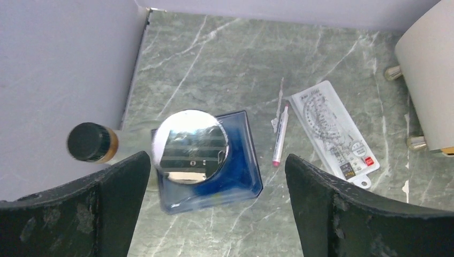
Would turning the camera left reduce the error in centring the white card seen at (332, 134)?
No
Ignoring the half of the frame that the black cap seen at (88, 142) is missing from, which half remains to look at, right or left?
Left
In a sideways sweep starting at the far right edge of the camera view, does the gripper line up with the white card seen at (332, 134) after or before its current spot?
Before
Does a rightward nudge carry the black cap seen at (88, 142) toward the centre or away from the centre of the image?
Toward the centre
